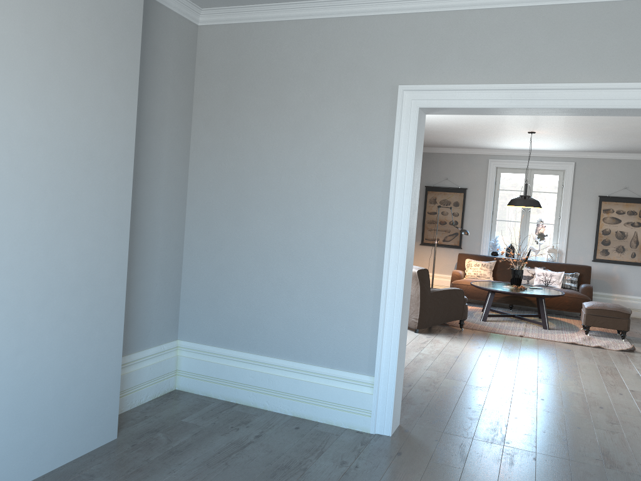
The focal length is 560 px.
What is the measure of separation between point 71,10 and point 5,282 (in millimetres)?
1295

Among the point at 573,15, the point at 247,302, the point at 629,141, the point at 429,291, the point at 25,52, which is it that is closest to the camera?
the point at 25,52

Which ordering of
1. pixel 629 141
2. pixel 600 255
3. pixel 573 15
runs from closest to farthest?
1. pixel 573 15
2. pixel 629 141
3. pixel 600 255

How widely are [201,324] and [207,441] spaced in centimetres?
100

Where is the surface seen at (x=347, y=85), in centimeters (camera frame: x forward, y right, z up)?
(360, 18, 98)

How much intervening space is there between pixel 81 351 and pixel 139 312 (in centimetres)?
83

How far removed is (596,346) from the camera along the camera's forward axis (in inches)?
266

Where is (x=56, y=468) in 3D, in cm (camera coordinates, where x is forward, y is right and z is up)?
(278, -133, -116)

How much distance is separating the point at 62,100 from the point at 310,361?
2173mm

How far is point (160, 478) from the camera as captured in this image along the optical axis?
9.08 feet

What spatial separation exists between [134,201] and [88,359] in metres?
1.07

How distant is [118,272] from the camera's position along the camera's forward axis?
3074 mm

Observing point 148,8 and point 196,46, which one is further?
point 196,46

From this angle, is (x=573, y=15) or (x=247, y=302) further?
(x=247, y=302)

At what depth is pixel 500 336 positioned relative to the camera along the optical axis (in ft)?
22.8

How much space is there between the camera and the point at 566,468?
3.24 metres

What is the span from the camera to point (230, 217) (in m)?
3.94

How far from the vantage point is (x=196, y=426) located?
135 inches

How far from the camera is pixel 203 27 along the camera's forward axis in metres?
4.00

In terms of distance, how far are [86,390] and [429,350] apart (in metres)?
3.83

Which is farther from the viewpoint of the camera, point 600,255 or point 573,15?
point 600,255

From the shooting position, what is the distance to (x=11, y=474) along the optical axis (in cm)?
254

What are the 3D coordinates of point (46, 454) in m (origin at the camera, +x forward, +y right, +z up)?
(2.72, -1.34, -1.06)
